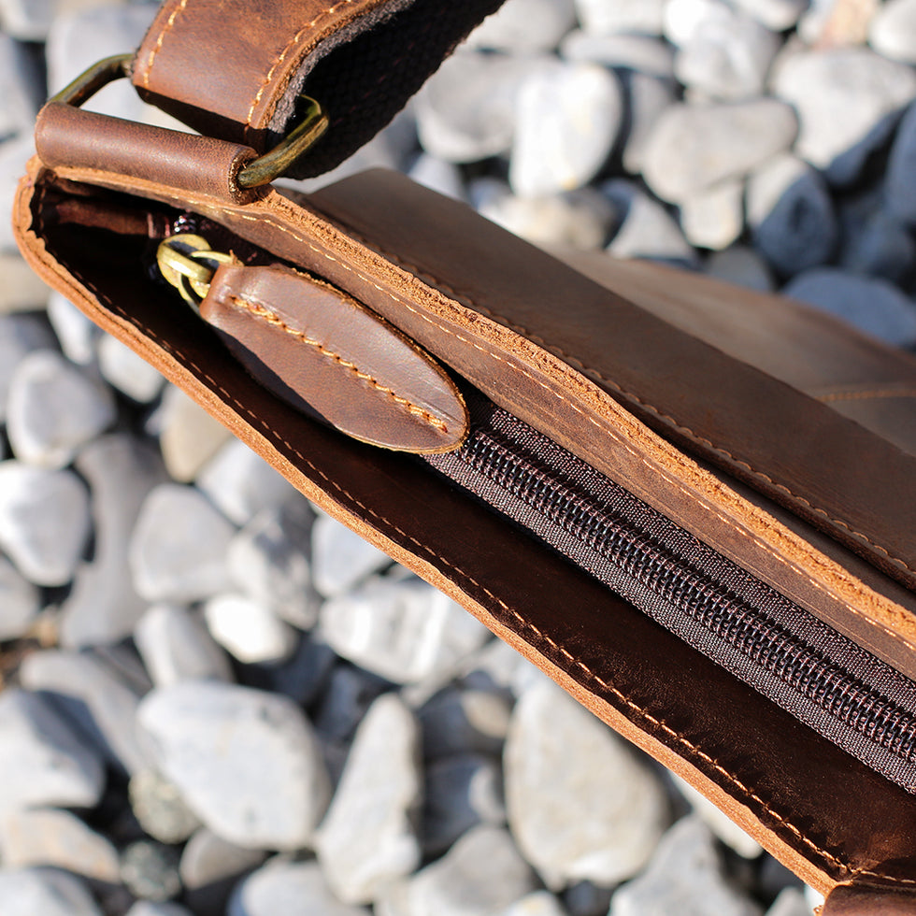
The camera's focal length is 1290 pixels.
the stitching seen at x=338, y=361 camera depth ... 10 inches.
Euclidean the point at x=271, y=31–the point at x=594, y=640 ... 5 inches.
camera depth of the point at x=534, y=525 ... 10 inches.
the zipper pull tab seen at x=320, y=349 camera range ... 10 inches.
